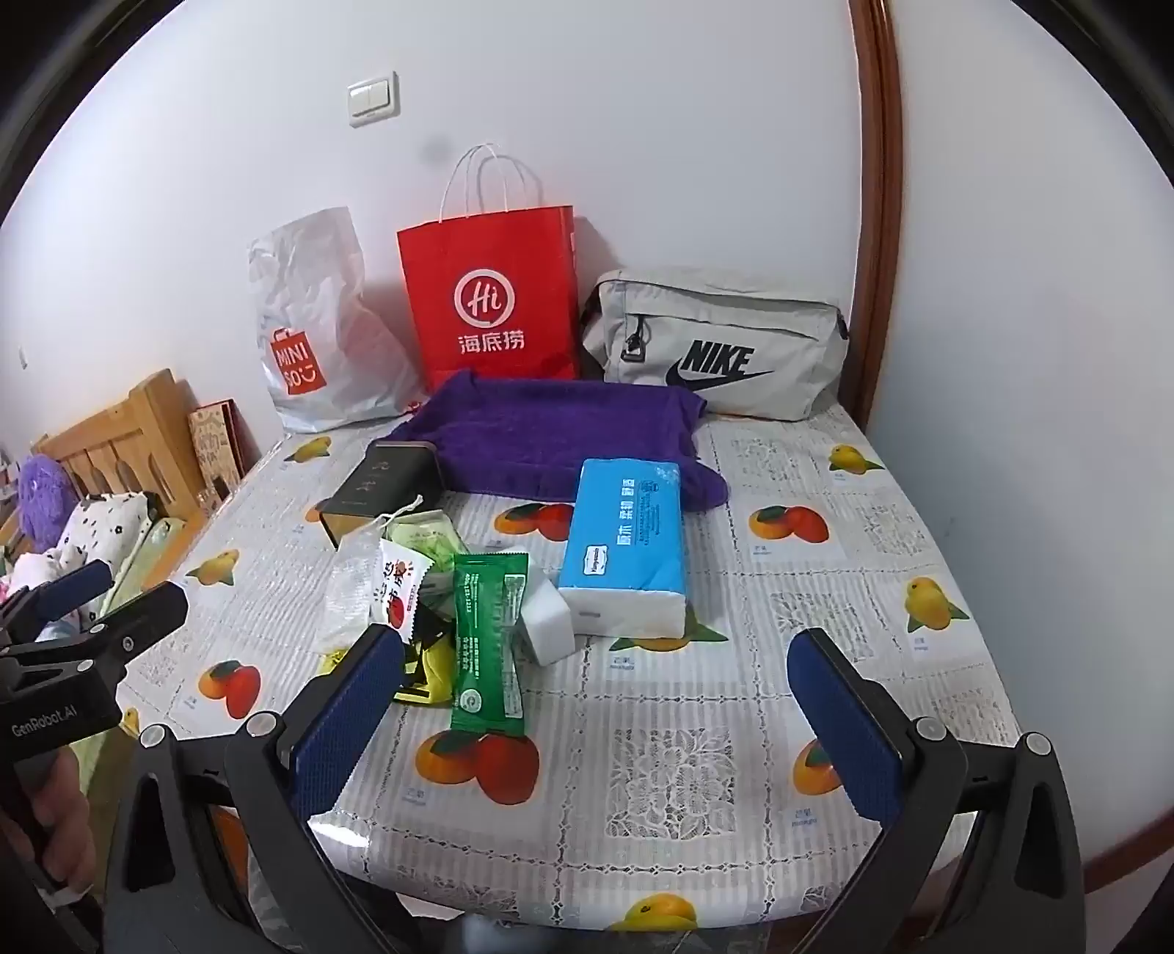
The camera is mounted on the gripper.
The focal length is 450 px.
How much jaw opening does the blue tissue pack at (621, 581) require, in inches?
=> about 3.3 inches
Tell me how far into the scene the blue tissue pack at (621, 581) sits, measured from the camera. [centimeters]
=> about 30.2 centimeters
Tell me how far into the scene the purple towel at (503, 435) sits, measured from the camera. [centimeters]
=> about 56.0 centimeters
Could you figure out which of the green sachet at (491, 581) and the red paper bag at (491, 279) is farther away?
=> the red paper bag
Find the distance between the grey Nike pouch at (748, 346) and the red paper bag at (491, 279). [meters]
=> about 0.352 meters
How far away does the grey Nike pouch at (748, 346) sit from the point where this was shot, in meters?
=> about 0.545 meters
